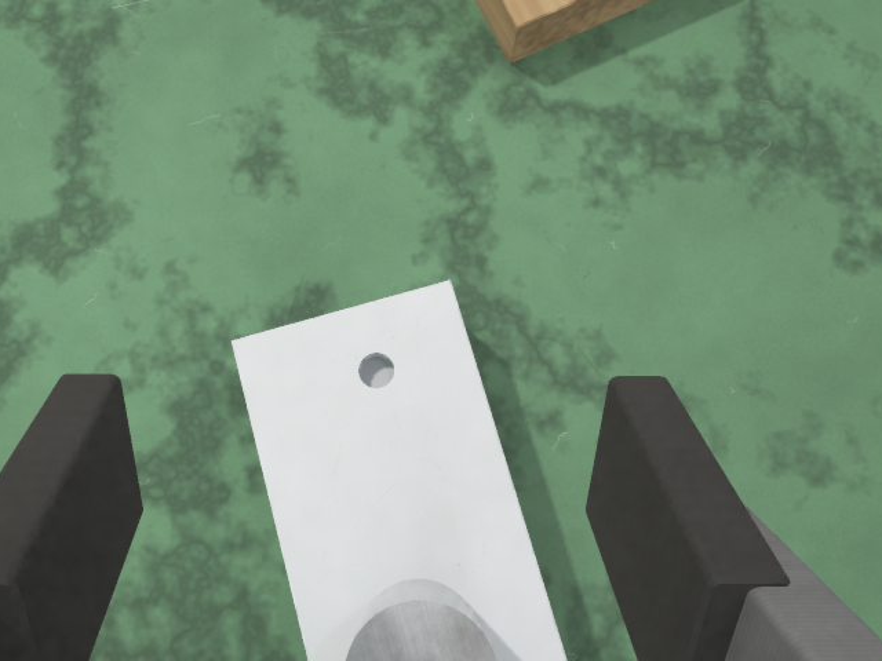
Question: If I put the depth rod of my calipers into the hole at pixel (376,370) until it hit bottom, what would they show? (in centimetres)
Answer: 0.6

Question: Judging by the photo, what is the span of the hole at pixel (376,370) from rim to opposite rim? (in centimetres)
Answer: 0.9

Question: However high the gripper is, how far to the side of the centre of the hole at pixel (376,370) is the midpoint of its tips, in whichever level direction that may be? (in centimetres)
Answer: 2.5

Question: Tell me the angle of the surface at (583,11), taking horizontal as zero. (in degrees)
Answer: 90

